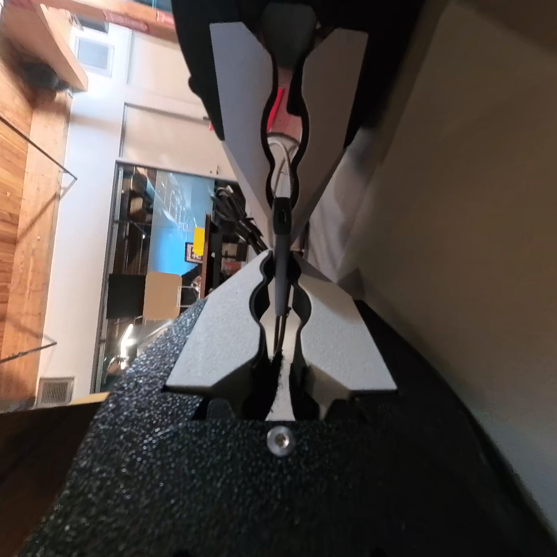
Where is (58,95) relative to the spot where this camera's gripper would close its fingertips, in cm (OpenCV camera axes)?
(-318.9, -264.0, 323.0)

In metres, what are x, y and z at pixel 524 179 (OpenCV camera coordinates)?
(0.061, -0.025, 0.058)

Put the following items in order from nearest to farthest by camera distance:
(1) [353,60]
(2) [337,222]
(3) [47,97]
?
1. (1) [353,60]
2. (2) [337,222]
3. (3) [47,97]

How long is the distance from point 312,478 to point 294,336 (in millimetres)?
166

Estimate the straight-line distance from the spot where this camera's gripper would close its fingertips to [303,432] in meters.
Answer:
0.11

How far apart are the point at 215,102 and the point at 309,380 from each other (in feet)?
0.40

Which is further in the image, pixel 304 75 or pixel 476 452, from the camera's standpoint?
pixel 304 75

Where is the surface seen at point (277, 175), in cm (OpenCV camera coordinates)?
(-0.2, -15.1, 34.1)

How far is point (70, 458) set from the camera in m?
0.44

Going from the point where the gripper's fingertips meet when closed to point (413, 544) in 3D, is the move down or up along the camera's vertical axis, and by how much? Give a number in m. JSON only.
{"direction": "down", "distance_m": 0.058}

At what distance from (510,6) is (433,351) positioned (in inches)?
3.95

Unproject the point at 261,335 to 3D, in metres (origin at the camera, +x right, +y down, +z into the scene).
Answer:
(-0.006, 0.019, 0.079)

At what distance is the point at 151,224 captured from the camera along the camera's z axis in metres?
3.81

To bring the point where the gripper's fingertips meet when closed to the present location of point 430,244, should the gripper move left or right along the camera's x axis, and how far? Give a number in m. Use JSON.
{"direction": "right", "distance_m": 0.053}

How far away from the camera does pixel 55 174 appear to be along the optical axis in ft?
10.93

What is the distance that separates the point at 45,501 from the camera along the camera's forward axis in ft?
1.34

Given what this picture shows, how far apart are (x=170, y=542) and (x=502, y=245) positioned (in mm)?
95

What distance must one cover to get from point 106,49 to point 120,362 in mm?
4932

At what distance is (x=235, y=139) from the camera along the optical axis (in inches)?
4.44

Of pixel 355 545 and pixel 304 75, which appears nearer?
pixel 355 545

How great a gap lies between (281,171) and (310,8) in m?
0.23

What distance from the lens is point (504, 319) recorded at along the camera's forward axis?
0.196ft

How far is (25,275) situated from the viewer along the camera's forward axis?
3188mm

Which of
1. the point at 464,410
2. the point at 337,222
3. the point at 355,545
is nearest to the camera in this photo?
the point at 355,545

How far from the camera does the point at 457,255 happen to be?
0.239 ft

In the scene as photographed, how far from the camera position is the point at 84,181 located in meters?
3.51

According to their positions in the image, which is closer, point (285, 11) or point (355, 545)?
point (355, 545)
